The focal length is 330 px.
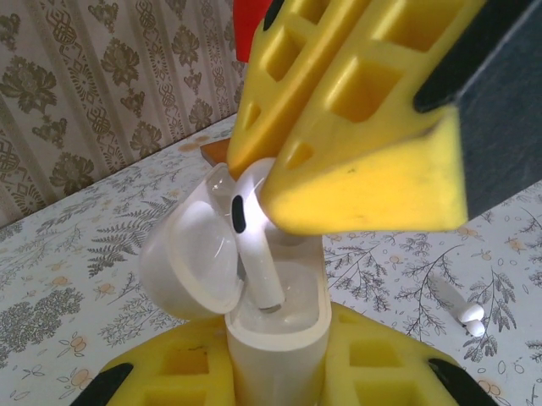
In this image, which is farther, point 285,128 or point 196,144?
point 196,144

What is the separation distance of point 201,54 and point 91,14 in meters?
0.218

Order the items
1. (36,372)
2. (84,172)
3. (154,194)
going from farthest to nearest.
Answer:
(84,172) → (154,194) → (36,372)

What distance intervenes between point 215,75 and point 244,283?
70.7cm

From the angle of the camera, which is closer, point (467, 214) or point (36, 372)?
point (467, 214)

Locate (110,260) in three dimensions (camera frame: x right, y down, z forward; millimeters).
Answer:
(-184, 65, 370)

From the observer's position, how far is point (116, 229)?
419 mm

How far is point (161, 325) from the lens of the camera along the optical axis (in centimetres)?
29.2

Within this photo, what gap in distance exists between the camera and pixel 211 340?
70mm

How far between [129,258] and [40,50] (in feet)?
1.044

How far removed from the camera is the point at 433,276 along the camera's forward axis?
311mm

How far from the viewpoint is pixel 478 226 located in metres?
0.363

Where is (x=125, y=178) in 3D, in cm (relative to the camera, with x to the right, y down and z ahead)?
(-24.2, -4.0, 53.6)

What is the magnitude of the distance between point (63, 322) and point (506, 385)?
364 millimetres

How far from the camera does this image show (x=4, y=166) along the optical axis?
443 mm

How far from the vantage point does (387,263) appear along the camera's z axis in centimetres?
33.1

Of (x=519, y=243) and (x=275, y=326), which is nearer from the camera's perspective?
(x=275, y=326)

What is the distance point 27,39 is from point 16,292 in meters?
0.325

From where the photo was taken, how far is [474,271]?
1.022ft

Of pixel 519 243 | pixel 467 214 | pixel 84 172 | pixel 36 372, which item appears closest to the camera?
pixel 467 214

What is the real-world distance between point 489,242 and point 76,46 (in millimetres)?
596

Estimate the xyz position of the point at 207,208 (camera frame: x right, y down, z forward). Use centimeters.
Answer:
(-1.6, 0.1, 7.7)

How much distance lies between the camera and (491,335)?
25.6 centimetres
